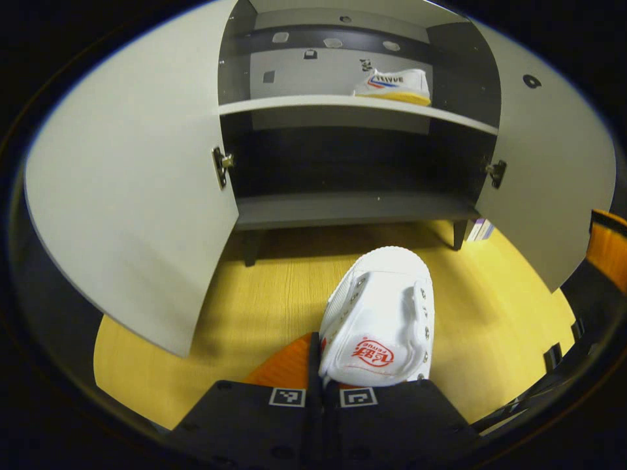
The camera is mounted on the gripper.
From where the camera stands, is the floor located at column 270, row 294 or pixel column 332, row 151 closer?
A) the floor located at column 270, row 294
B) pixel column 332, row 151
A
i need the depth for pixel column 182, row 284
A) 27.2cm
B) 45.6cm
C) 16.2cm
C
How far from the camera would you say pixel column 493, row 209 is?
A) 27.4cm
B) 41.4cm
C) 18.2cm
A
